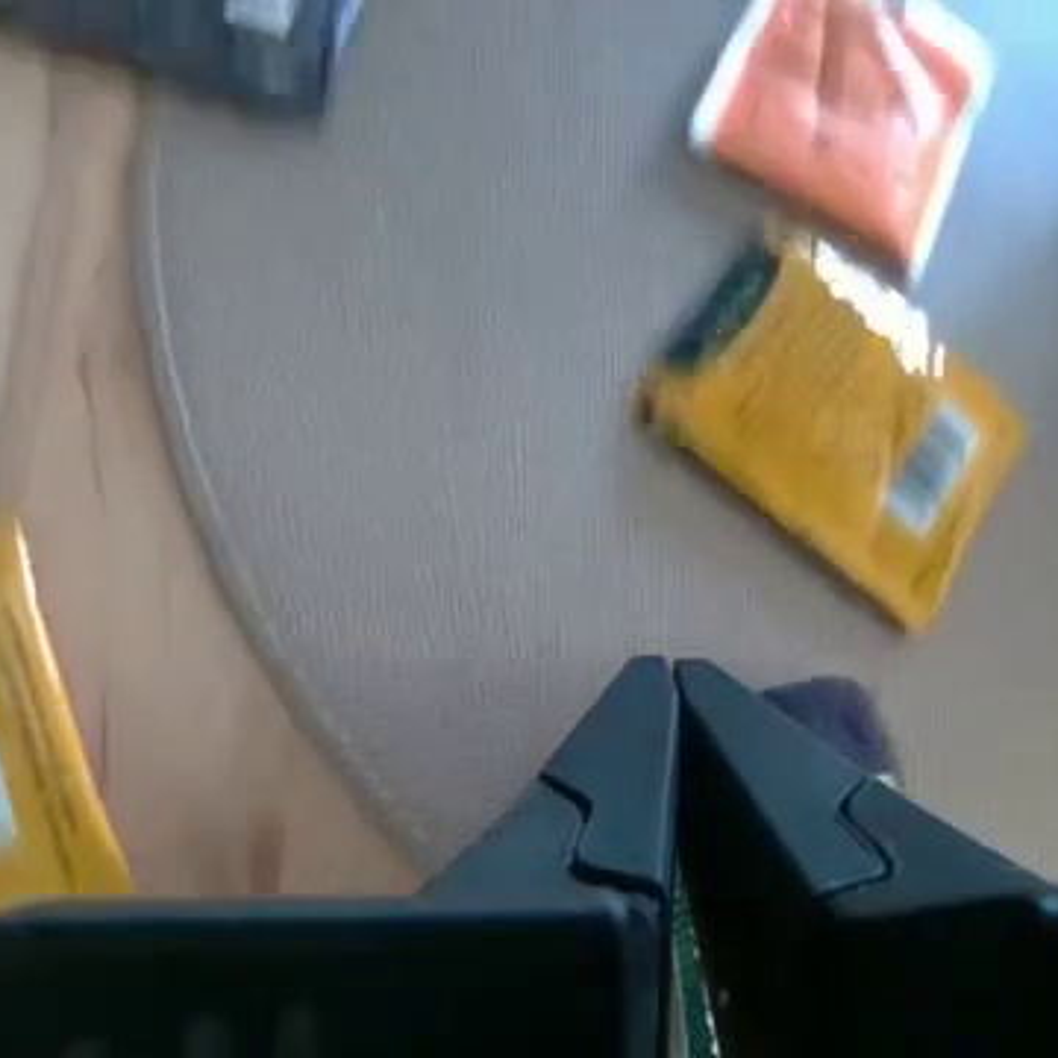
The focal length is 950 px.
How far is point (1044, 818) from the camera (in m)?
0.182
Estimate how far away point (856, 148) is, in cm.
22.5
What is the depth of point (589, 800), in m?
0.069
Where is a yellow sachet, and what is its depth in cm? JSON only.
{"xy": [806, 392], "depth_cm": 19.7}
